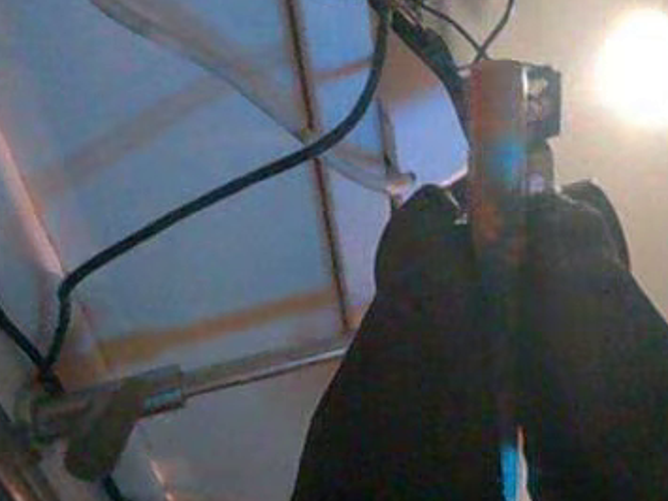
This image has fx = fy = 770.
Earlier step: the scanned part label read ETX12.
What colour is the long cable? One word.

Black

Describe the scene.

A large dark shape fills the lower right, with a narrow upright strip running down its middle. Behind it are pale bluish panels with thin seams, a dark cable and a metal rod at the lower left. A bright light glows at the upper right.

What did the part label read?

It read ETX12.

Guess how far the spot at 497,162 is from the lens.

About 3.4 inches.

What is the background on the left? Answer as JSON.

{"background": "pale bluish panels with thin seams"}

